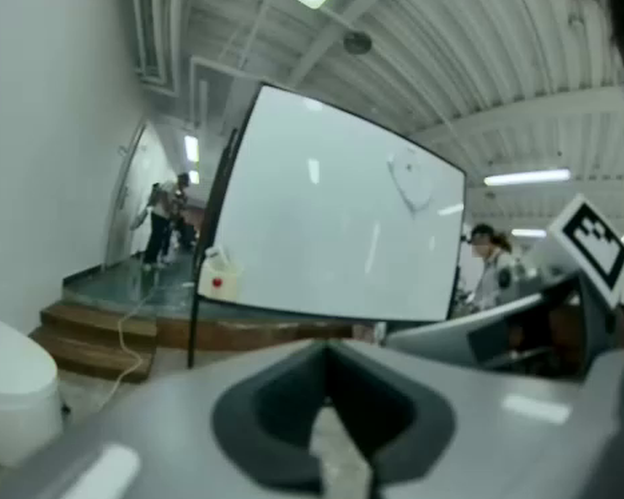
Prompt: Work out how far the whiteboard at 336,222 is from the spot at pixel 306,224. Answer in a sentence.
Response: The distance of the whiteboard at 336,222 from the spot at pixel 306,224 is about 117 mm.

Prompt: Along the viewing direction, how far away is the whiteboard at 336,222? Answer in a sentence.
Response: From the viewpoint of this photo, the whiteboard at 336,222 is 769 mm away.

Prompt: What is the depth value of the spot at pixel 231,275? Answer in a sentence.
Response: The scene depth at the spot at pixel 231,275 is 592 mm.

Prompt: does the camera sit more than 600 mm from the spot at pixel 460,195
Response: yes

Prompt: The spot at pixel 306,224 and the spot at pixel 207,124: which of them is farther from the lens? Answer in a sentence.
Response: In terms of distance to the camera, between the spot at pixel 306,224 and the spot at pixel 207,124 the larger belongs to the spot at pixel 207,124.

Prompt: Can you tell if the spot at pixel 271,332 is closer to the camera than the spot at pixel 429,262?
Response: no

